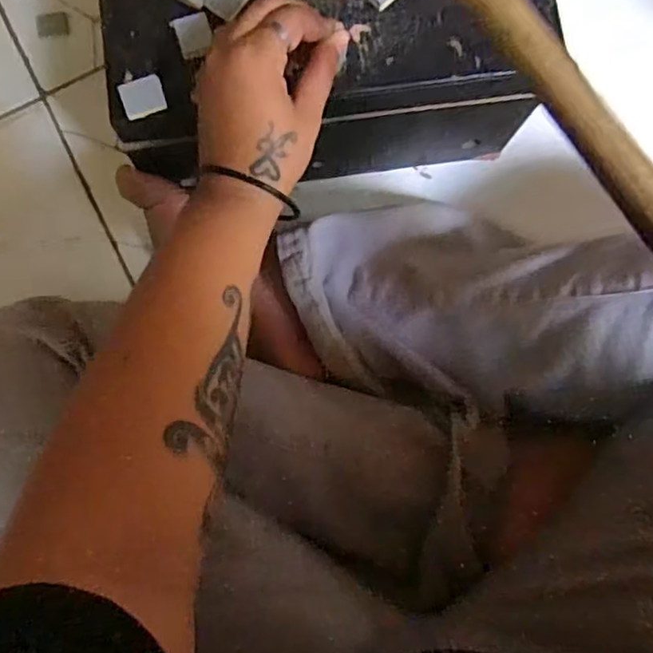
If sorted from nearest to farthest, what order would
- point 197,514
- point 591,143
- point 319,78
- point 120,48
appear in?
point 591,143 → point 197,514 → point 319,78 → point 120,48

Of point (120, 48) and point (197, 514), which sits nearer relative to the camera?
point (197, 514)

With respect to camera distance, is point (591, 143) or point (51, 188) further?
point (51, 188)

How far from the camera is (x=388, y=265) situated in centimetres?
43.7

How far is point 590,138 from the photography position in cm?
23.0

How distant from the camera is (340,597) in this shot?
38.3 cm

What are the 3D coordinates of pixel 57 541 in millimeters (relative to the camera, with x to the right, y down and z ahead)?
(-99, 79, 227)

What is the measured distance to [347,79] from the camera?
382 mm

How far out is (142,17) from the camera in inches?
14.81

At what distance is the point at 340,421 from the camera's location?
0.413m

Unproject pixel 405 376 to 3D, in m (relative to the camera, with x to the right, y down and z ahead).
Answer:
(0.053, 0.034, 0.429)

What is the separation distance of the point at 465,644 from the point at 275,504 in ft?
0.441

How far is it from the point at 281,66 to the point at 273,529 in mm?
266

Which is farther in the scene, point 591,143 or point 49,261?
point 49,261

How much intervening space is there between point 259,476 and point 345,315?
0.121 meters

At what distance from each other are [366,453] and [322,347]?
0.073m

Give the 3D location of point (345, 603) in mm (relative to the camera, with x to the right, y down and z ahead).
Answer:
(11, 166, 383)

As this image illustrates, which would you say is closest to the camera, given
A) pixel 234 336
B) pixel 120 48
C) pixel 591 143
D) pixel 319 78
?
pixel 591 143

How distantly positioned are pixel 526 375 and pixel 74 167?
0.380 metres

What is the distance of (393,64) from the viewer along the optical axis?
380 mm

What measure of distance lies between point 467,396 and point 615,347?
3.72 inches

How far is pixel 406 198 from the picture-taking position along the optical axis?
1.681 feet

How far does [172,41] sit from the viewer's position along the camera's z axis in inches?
14.70
